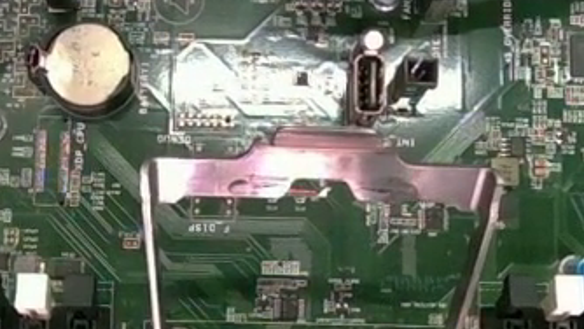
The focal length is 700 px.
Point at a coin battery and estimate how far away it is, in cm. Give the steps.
Location: (88, 69)
Opposite edges: (59, 32), (113, 113)
Size in pixels = √((113 − 59)² + (113 − 32)²) = 97 px
Real size ≈ 2.3 cm
Distance = focal length × real size ÷ size in pixels = 700 × 2.3 ÷ 97 = 16.6 cm
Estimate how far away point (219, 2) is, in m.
0.17
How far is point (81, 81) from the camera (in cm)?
16.1
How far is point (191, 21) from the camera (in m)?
0.17
